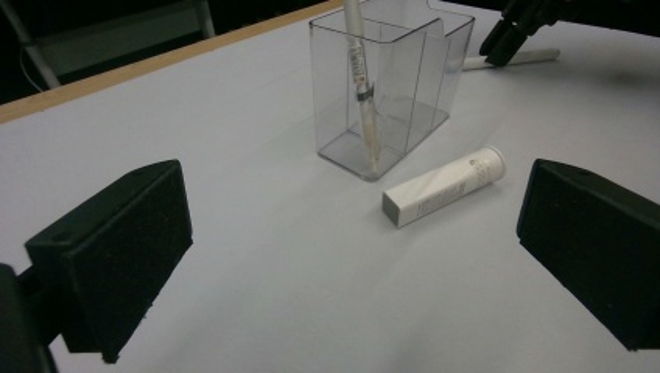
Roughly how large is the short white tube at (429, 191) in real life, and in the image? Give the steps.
True size: about 9.2 cm
Edge pixels: (384, 212), (503, 159)
Apparent size = sqrt((503 - 384)^2 + (212 - 159)^2) = 130 px
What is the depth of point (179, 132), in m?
0.308
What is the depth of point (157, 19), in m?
1.599
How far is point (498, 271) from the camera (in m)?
0.194
